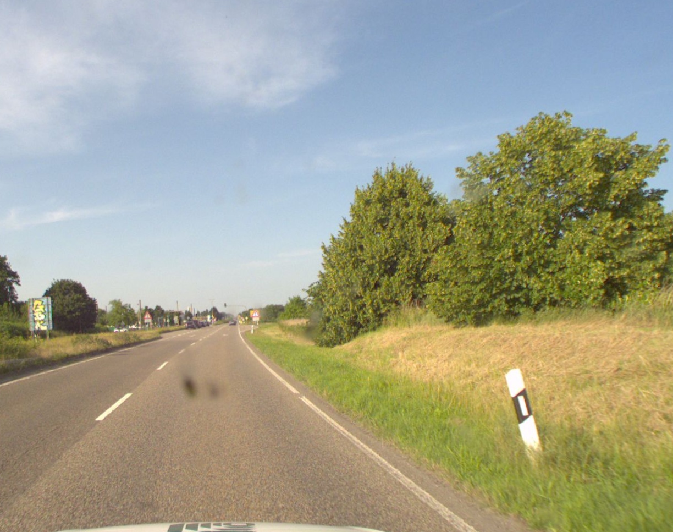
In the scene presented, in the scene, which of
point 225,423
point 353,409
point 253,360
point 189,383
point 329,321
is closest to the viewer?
point 225,423

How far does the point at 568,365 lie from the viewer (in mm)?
8805

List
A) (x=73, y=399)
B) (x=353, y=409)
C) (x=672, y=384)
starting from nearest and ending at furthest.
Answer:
(x=672, y=384) < (x=353, y=409) < (x=73, y=399)

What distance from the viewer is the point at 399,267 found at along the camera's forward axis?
83.2 feet

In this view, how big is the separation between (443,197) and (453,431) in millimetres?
22436

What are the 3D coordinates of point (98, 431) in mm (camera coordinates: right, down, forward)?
(-3265, 2237, 6666)

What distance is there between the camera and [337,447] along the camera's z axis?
6.28m

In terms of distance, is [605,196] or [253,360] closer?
[605,196]

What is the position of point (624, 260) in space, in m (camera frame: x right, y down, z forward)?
(6.24, -0.03, 14.22)

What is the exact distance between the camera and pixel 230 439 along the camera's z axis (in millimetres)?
6504

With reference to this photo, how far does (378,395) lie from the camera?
9.12 meters

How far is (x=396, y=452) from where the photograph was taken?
20.5 feet

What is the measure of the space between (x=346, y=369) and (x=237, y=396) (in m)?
4.43

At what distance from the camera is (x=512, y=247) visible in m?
14.3

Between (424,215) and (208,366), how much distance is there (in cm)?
1411

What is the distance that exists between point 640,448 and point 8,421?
7885mm

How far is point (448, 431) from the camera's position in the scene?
21.2ft

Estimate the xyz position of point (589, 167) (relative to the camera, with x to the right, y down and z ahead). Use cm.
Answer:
(554, -214, 1446)

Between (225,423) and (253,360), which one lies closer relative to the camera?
(225,423)

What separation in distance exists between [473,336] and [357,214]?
58.1ft

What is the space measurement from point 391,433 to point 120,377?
9111mm

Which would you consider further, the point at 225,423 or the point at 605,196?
the point at 605,196

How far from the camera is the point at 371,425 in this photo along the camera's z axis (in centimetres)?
756
